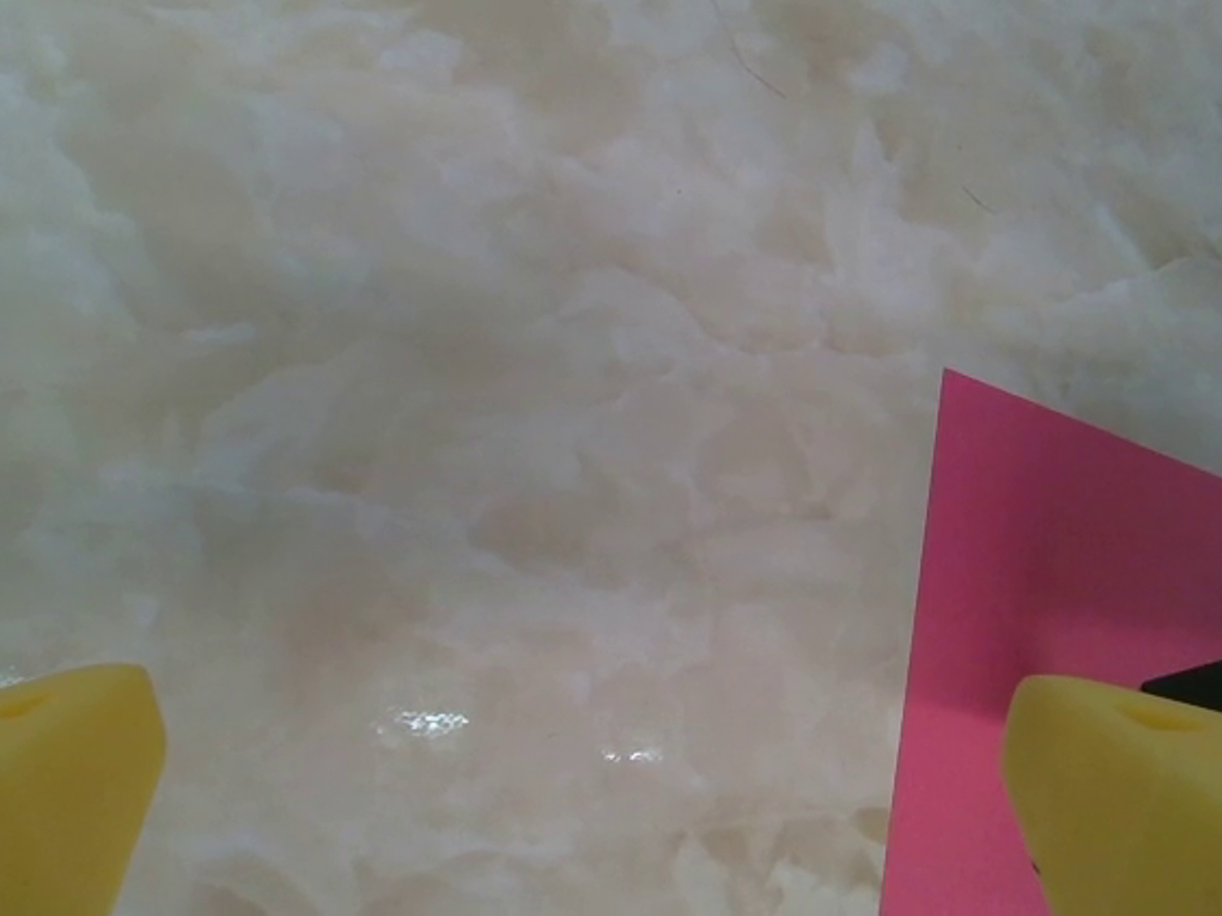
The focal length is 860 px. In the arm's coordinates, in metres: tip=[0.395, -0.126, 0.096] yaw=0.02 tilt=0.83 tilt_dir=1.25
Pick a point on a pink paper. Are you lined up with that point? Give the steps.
Pink paper: pixel (1090, 556)
Spot straight below the gripper: (438, 696)
Offset right in the image ≈ 0.170 m
Offset up in the image ≈ 0.035 m
Image right, in the arm's axes = (cos(yaw), sin(yaw)) = (cos(0.02), sin(0.02)) = (1.000, 0.020)
Image up, in the arm's axes = (-sin(yaw), cos(yaw)) = (-0.020, 1.000)
Move = offset right · image right + offset up · image up = 0.170 · (1.000, 0.020) + 0.035 · (-0.020, 1.000) = (0.169, 0.038) m
Goal = tip + move = (0.395, -0.126) + (0.169, 0.038) = (0.564, -0.088) m
Distance to move = √(0.169² + 0.038²) = 0.173 m
Lined up (within 0.02 m)? 0.173 ≥ 0.02, so no
